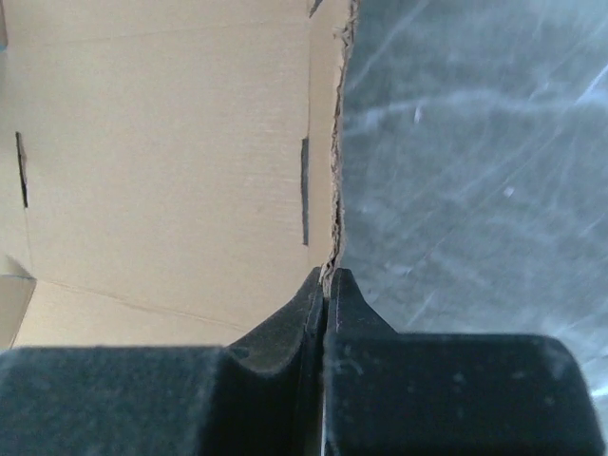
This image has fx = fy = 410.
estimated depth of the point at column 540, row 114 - 24.1 centimeters
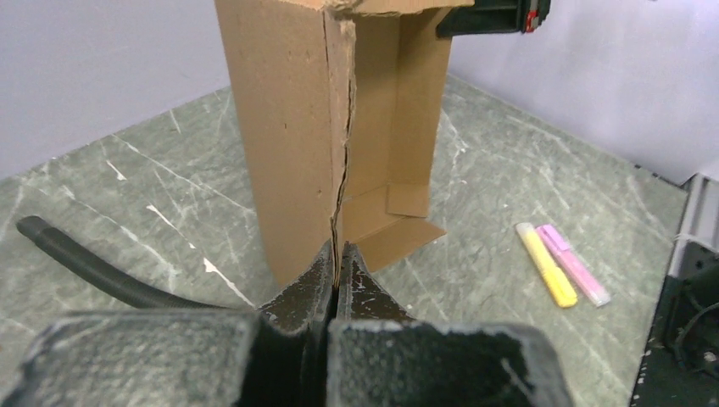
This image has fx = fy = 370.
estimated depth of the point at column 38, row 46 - 42.3 centimeters
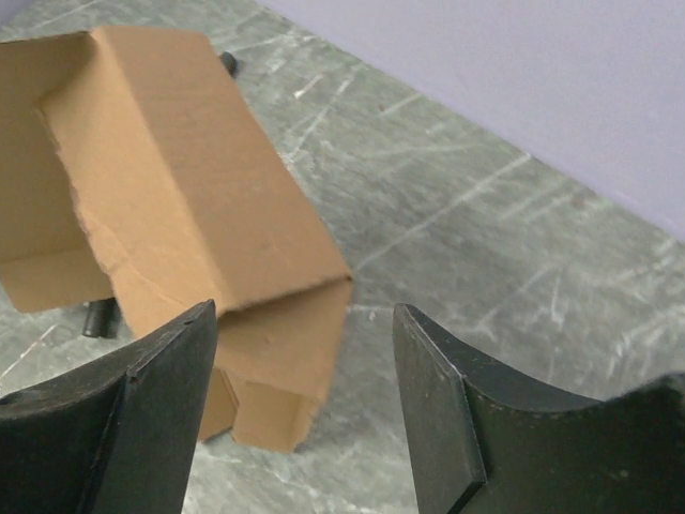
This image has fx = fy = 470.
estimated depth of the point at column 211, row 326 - 13.6 centimeters
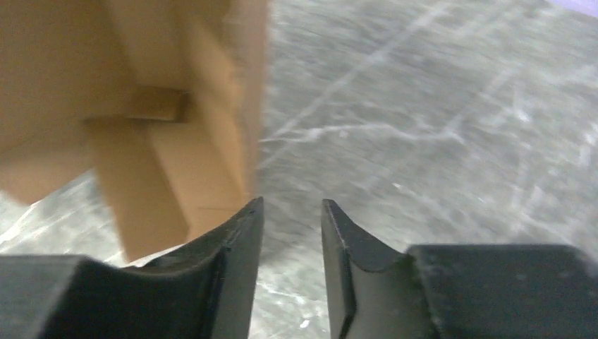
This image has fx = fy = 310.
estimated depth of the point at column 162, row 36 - 29.3 centimeters
